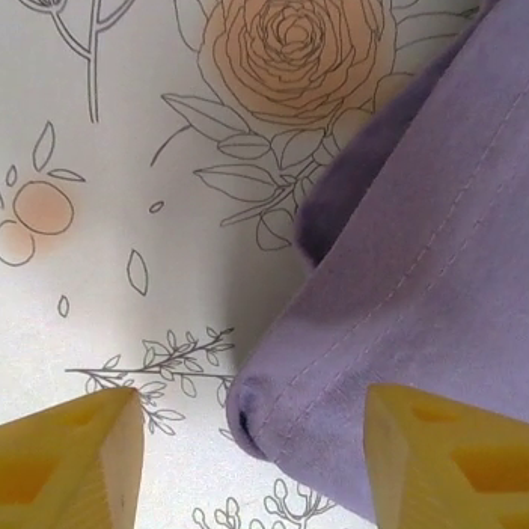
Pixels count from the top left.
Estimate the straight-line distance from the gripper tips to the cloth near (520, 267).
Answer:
6.8 cm
